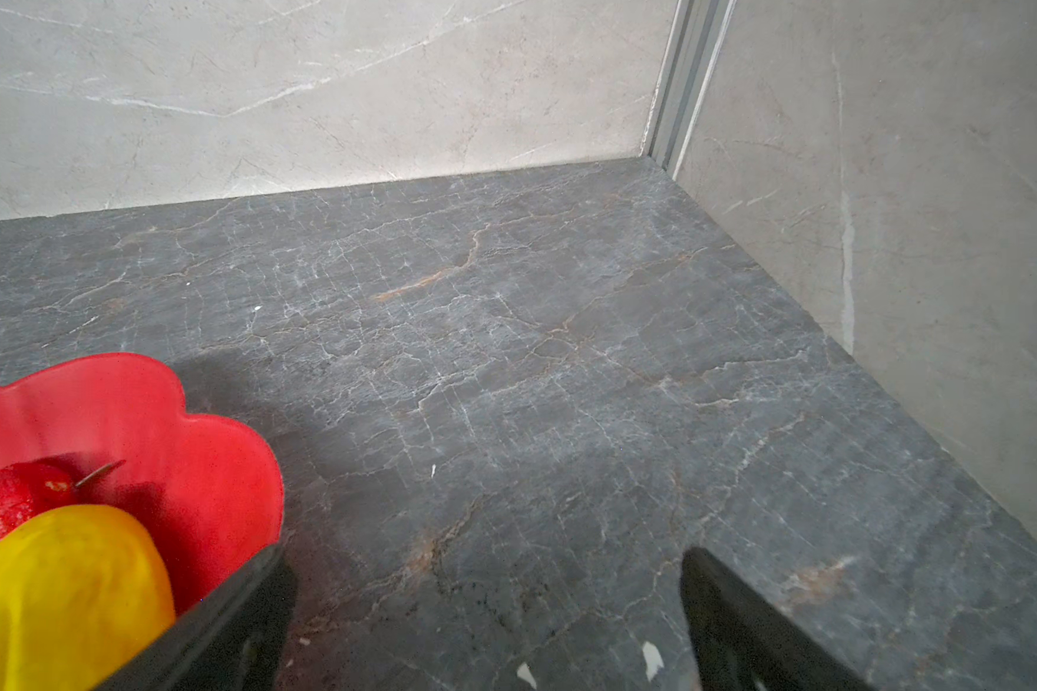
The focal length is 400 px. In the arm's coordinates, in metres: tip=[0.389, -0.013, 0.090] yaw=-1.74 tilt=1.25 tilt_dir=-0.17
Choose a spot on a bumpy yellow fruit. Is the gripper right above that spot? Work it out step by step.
Bumpy yellow fruit: at (60, 604)
Where the gripper would land: (490, 638)
Gap right in the image: about -0.133 m
Gap up in the image: about 0.002 m
Image right, in the arm's axes = (cos(yaw), sin(yaw)) = (cos(-1.74), sin(-1.74)) = (-0.168, -0.986)
Image up, in the arm's axes = (-sin(yaw), cos(yaw)) = (0.986, -0.168)
Move = gap right * image right + gap up * image up = -0.133 * (-0.168, -0.986) + 0.002 * (0.986, -0.168) = (0.024, 0.131) m
New position = tip + move = (0.389, -0.013) + (0.024, 0.131) = (0.413, 0.118) m
Distance to move = sqrt(0.024^2 + 0.131^2) = 0.133 m
Lined up (within 0.02 m)? 0.133 >= 0.02, so no
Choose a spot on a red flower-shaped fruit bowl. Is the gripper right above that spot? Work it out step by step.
Red flower-shaped fruit bowl: at (92, 412)
Where the gripper would land: (490, 638)
Gap right in the image: about -0.182 m
Gap up in the image: about 0.075 m
Image right, in the arm's axes = (cos(yaw), sin(yaw)) = (cos(-1.74), sin(-1.74)) = (-0.168, -0.986)
Image up, in the arm's axes = (-sin(yaw), cos(yaw)) = (0.986, -0.168)
Move = gap right * image right + gap up * image up = -0.182 * (-0.168, -0.986) + 0.075 * (0.986, -0.168) = (0.105, 0.167) m
New position = tip + move = (0.389, -0.013) + (0.105, 0.167) = (0.494, 0.154) m
Distance to move = sqrt(0.105^2 + 0.167^2) = 0.197 m
Lined up (within 0.02 m)? 0.197 >= 0.02, so no
